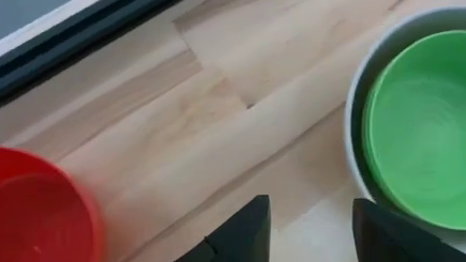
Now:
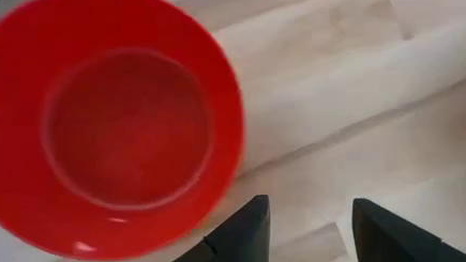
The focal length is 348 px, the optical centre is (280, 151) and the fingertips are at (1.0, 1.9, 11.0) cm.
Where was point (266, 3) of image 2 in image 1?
[121, 111]
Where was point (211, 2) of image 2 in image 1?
[77, 121]
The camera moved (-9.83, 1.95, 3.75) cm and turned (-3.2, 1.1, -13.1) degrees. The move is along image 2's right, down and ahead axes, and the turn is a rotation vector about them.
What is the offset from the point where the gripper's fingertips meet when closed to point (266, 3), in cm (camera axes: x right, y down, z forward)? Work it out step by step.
In image 1: (121, 111)
Lens distortion: small
Without the rotation = (121, 111) rotated by (3.2, -1.1, 13.1) degrees = (127, 54)
Parallax in x = 127 - 266 = -139 px
Pixels from centre = 127 - 280 = -153 px
Depth = (focal length · move right - pixels from centre · move ahead) / parallax = (348 · (-9.83) - (-153) · 3.75) / (-139) = (-3420.84 - (-573.75)) / (-139) = -2847.09 / (-139) = 20.5 cm
Right of the camera = (x - centre x) · depth / focal length = (266 - 280) · 20.5 / 348 = -0.8 cm
Down from the camera = (y - centre y) · depth / focal length = (3 - 151) · 20.5 / 348 = -8.7 cm
Offset = (right, down, depth) - fingertips = (-0.8, -8.7, 20.5) - (1.0, 1.9, 11.0) = (-1.8, -10.6, 9.5) cm
Would the fingertips close on that exact spot? no
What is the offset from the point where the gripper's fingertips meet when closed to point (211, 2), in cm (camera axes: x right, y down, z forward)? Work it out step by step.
In image 1: (77, 121)
Lens distortion: small
Without the rotation = (77, 121) rotated by (3.2, -1.1, 13.1) degrees = (81, 54)
Parallax in x = 81 - 211 = -130 px
Pixels from centre = 81 - 280 = -199 px
Depth = (focal length · move right - pixels from centre · move ahead) / parallax = (348 · (-9.83) - (-199) · 3.75) / (-130) = (-3420.84 - (-746.25)) / (-130) = -2674.59 / (-130) = 20.6 cm
Right of the camera = (x - centre x) · depth / focal length = (211 - 280) · 20.6 / 348 = -4.1 cm
Down from the camera = (y - centre y) · depth / focal length = (2 - 151) · 20.6 / 348 = -8.8 cm
Offset = (right, down, depth) - fingertips = (-4.1, -8.8, 20.6) - (1.0, 1.9, 11.0) = (-5.1, -10.7, 9.6) cm
Would the fingertips close on that exact spot? no
